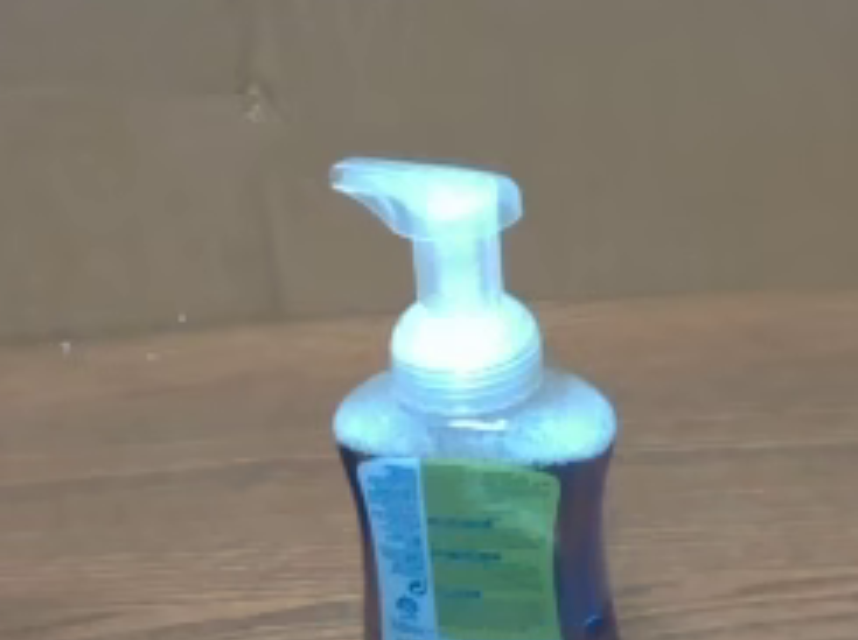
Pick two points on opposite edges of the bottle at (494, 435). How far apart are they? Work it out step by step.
Actual size ~ 7.9 cm
Endpoints: (338, 440), (614, 432)
Size in pixels = sqrt((614 - 338)**2 + (440 - 432)**2) = 276 px
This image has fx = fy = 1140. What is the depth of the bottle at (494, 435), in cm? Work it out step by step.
Depth = focal length * actual size / size in pixels = 1140 * 7.9 / 276 = 32.6 cm
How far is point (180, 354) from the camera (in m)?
0.62
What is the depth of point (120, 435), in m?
0.54
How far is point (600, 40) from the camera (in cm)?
56.3
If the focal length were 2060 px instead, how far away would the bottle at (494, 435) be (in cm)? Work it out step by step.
Depth = focal length * actual size / size in pixels = 2060 * 7.9 / 276 = 59.0 cm
